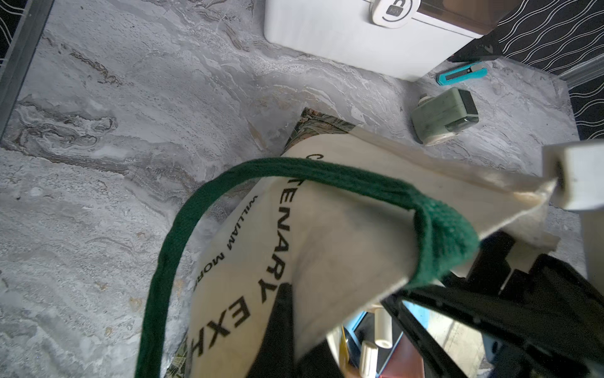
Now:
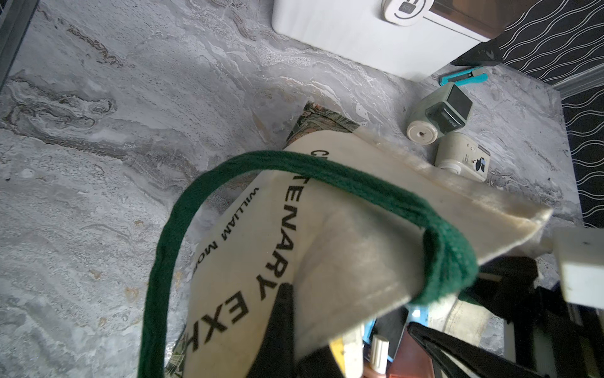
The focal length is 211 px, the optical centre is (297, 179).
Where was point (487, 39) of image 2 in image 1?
[480, 35]
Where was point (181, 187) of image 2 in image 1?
[180, 198]
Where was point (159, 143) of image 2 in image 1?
[158, 157]
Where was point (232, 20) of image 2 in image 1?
[226, 33]
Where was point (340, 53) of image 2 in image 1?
[333, 58]
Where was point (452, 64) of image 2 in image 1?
[449, 61]
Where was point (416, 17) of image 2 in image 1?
[404, 19]
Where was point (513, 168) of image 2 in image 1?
[518, 163]
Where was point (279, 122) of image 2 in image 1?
[274, 130]
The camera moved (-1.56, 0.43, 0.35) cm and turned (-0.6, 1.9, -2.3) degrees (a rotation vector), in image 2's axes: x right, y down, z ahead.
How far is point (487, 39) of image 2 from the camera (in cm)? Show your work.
Same point in image 1: (480, 35)
Lens distortion: small, but non-square pixels can throw off triangulation
Depth: about 30.2 cm
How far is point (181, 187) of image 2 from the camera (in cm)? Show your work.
Same point in image 1: (180, 198)
Lens distortion: small
With the camera's turn undone = (180, 198) rotated by (0.6, -1.9, 2.3) degrees = (170, 191)
Shift in x = 170 - 181 = -11 px
Pixels from centre = 170 - 297 = -127 px
Depth = (focal length * move right - pixels from centre * move ahead) / shift = (211 * (-1.56) - (-127) * 0.35) / (-11) = (-329.16 - (-44.45)) / (-11) = -284.71 / (-11) = 25.9 cm
